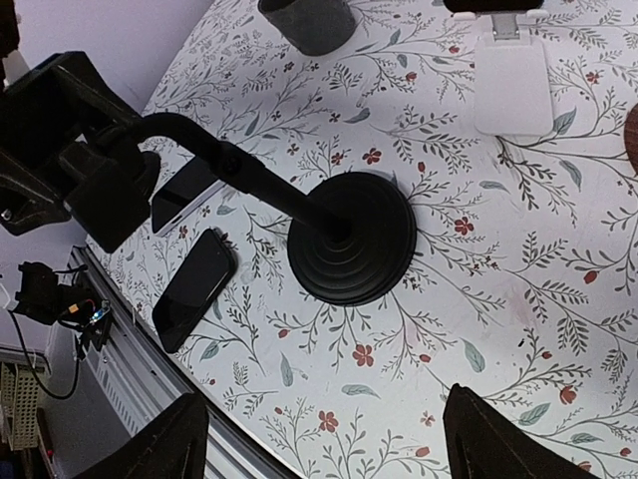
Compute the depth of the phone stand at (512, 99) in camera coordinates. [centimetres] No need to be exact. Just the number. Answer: 23
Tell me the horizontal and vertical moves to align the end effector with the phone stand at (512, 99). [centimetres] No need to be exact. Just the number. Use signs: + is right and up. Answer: [+16, +9]
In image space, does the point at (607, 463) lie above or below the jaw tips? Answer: below
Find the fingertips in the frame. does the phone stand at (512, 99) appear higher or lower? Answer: higher
